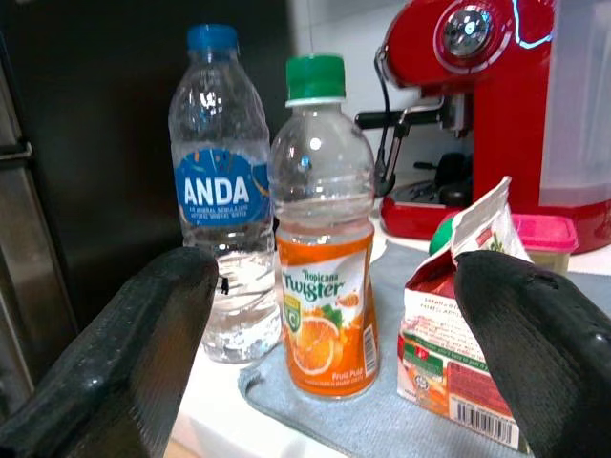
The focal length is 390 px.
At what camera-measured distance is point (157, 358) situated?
2.56 inches

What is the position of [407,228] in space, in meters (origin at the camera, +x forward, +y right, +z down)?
(0.480, 0.127, 0.006)

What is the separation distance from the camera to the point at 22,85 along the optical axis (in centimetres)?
35.6

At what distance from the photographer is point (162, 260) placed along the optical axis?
0.082 meters

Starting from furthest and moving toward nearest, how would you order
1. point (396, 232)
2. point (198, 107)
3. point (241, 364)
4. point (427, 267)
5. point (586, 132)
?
point (396, 232) > point (586, 132) > point (241, 364) > point (198, 107) > point (427, 267)

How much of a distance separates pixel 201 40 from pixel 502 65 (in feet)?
0.997

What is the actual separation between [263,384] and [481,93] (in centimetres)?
35.5

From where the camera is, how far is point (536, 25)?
35.8 cm

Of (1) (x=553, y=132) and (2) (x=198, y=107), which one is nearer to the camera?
(2) (x=198, y=107)

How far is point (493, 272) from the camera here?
3.31 inches

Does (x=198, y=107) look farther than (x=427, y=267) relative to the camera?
Yes

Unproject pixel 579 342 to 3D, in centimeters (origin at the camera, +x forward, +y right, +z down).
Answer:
(6.1, 4.3, 1.9)

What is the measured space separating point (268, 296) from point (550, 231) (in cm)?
19.9

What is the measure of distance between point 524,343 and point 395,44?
443 mm

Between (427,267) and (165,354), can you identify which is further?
(427,267)

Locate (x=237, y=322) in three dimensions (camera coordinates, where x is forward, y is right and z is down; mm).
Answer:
(261, -46, 67)

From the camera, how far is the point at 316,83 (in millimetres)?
188

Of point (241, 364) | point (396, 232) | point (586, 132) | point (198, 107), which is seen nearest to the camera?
point (198, 107)

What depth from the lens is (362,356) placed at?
0.708ft

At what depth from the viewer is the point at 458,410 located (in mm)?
191

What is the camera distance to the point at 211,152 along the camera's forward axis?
8.87 inches

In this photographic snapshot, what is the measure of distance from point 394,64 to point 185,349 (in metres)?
0.449

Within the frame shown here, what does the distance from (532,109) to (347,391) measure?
1.086 feet
